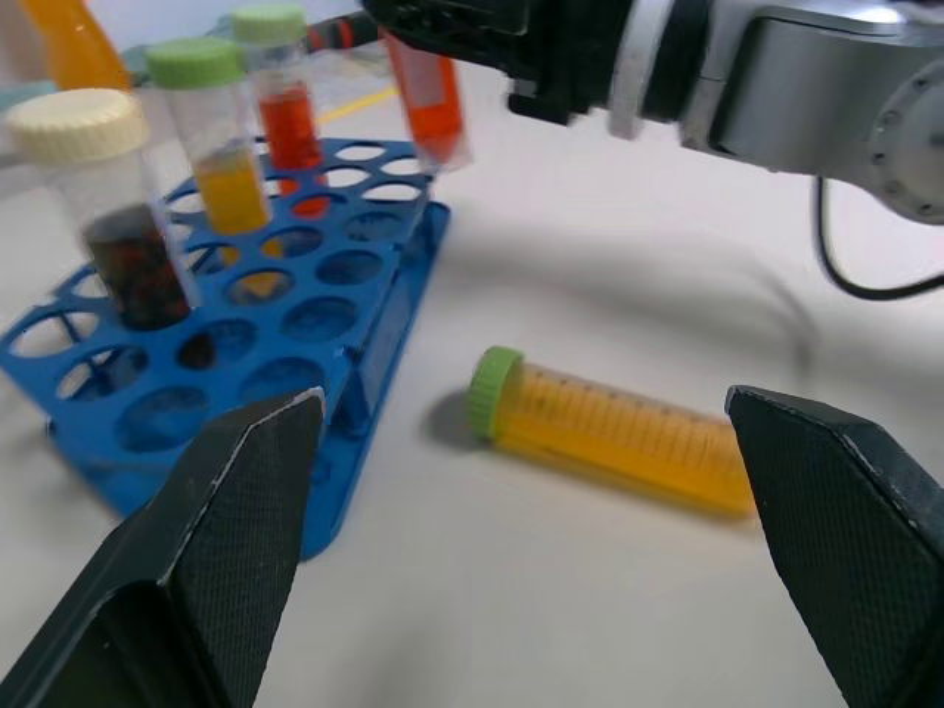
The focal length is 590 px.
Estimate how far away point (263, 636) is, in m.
0.073
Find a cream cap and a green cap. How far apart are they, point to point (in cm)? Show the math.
Cream cap: pixel (77, 126), depth ≈ 16.7 cm
Green cap: pixel (496, 365), depth ≈ 21.7 cm
Offset in the image plane ≈ 14.1 cm
Depth offset = 21.7 - 16.7 = 5.0 cm
Distance = sqrt(offset in the image plane^2 + depth offset^2) = sqrt(14.1^2 + 5.0^2) = 15.0 cm
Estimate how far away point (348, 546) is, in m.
0.193
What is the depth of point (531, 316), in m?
0.286
